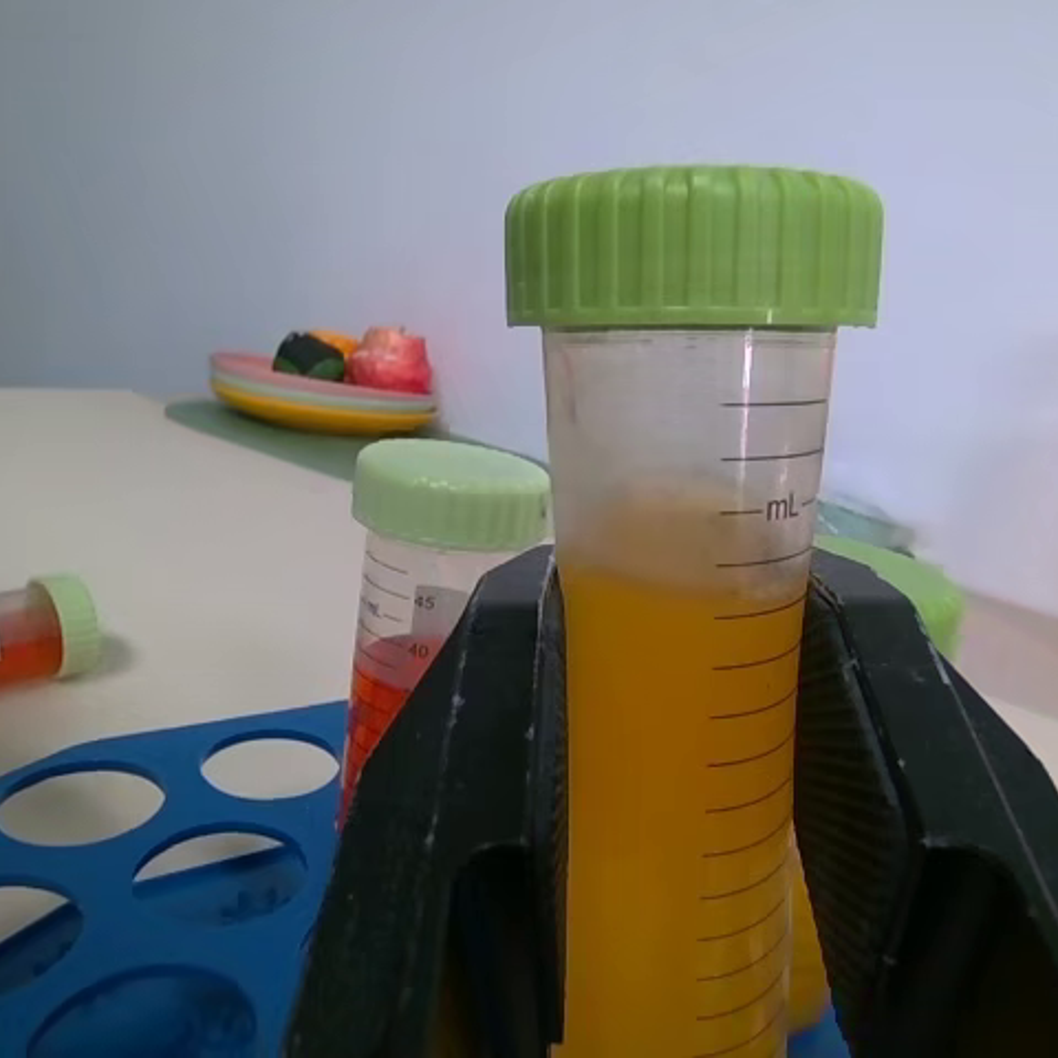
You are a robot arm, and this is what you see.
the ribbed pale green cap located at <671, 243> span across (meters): 0.012
